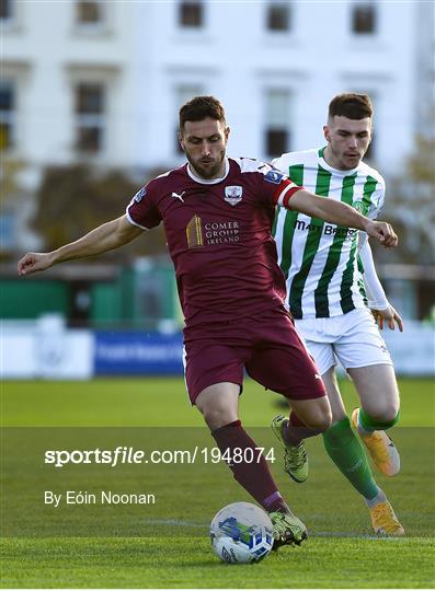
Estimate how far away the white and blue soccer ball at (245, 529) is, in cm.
1496.9
